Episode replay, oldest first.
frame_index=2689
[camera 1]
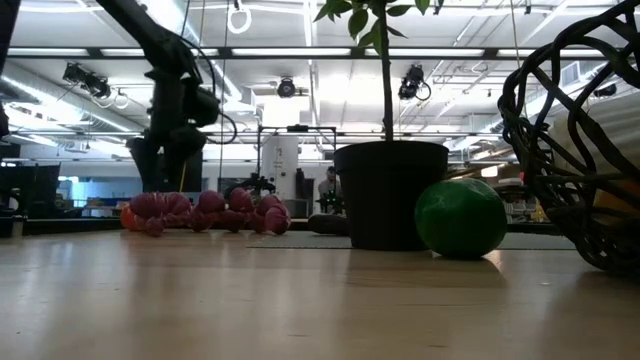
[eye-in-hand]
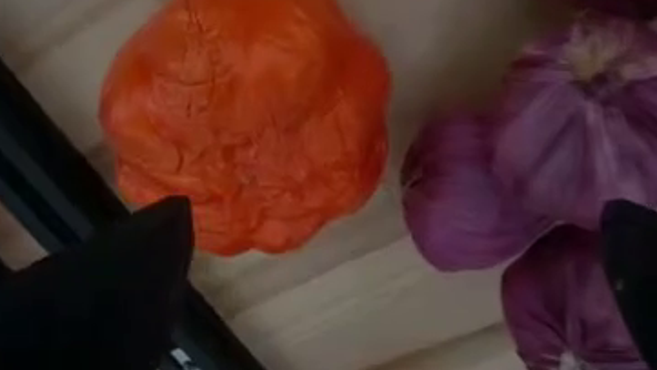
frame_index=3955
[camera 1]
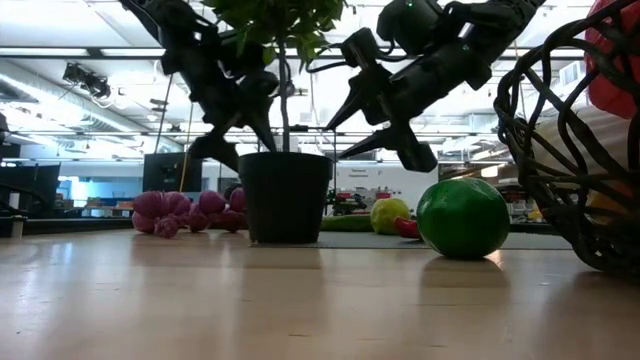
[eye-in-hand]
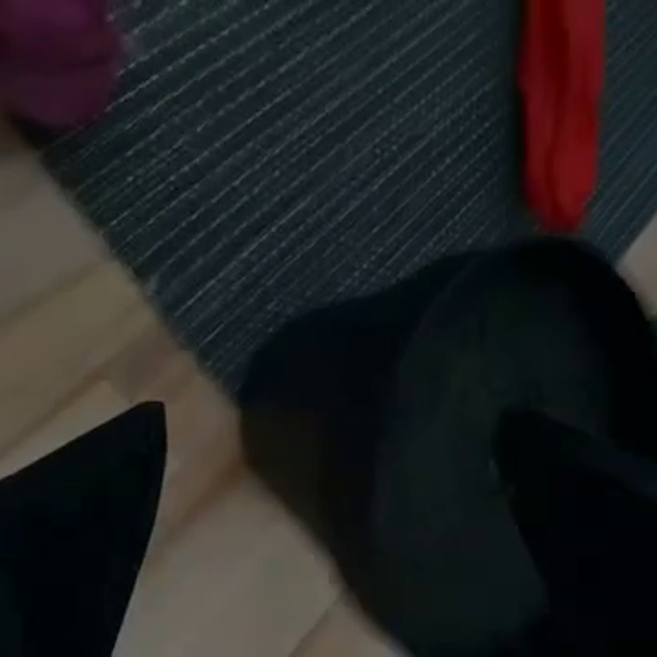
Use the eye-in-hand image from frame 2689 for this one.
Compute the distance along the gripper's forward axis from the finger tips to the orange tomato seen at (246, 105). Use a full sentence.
The gripper's remaining advance to be level with the orange tomato seen at (246, 105) is 0.028 metres.
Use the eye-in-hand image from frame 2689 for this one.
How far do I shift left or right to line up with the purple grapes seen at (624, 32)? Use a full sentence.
With respect to the gripper tips, the lateral displacement of the purple grapes seen at (624, 32) is 0.053 metres right.
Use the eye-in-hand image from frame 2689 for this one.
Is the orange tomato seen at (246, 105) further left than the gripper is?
yes
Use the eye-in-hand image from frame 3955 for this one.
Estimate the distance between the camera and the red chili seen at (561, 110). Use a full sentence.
The picture puts the red chili seen at (561, 110) at a depth of 0.272 metres.
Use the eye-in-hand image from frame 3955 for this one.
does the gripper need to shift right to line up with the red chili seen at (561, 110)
yes
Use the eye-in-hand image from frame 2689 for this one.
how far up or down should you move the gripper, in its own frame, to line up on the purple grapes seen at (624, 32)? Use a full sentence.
In the gripper frame, the vertical correction needed to align with the purple grapes seen at (624, 32) is 0.029 metres up.
